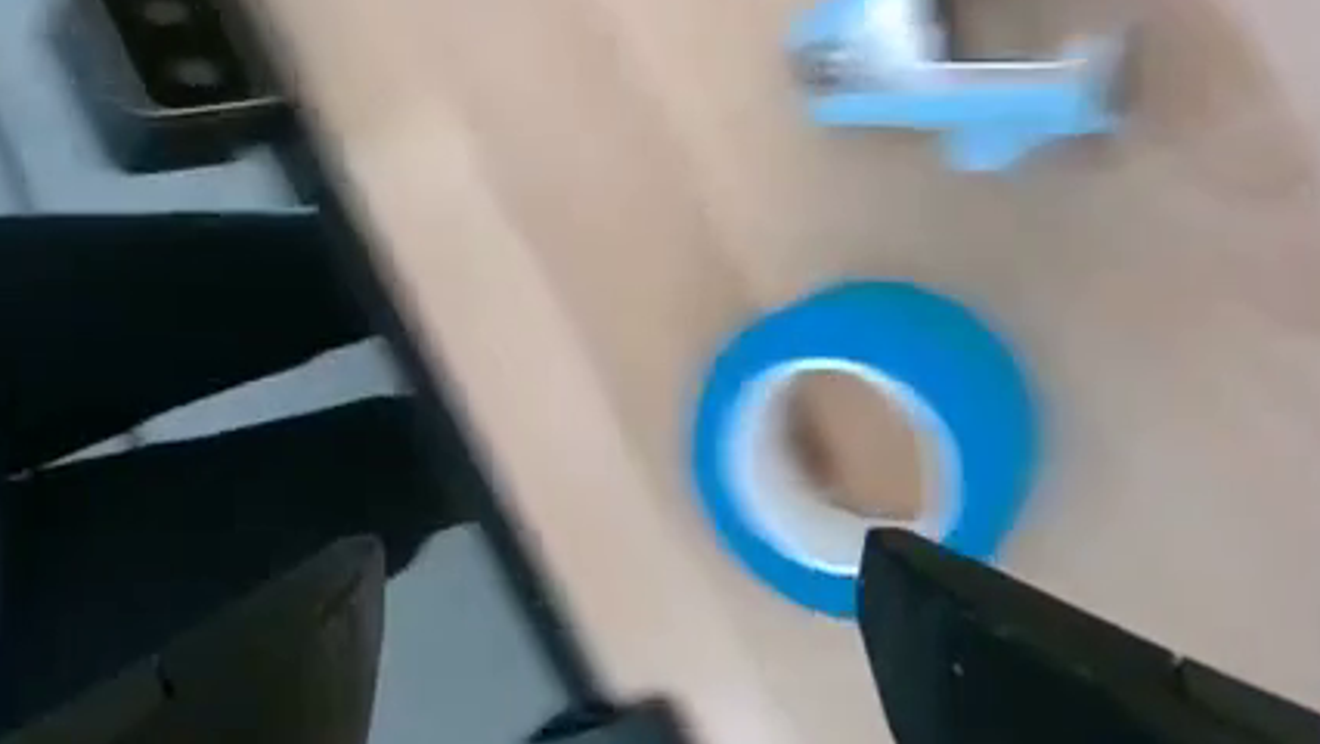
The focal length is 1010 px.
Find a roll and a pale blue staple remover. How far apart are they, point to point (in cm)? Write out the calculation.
Roll: pixel (884, 333), depth: about 16.8 cm
Pale blue staple remover: pixel (884, 79), depth: about 16.8 cm
Offset in the image plane: about 4.3 cm
Depth offset = 16.8 - 16.8 = 0.0 cm
Distance = sqrt(offset in the image plane^2 + depth offset^2) = sqrt(4.3^2 + 0.0^2) = 4.3 cm
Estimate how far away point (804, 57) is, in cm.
18.5
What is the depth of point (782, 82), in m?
0.194
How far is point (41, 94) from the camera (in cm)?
189.3
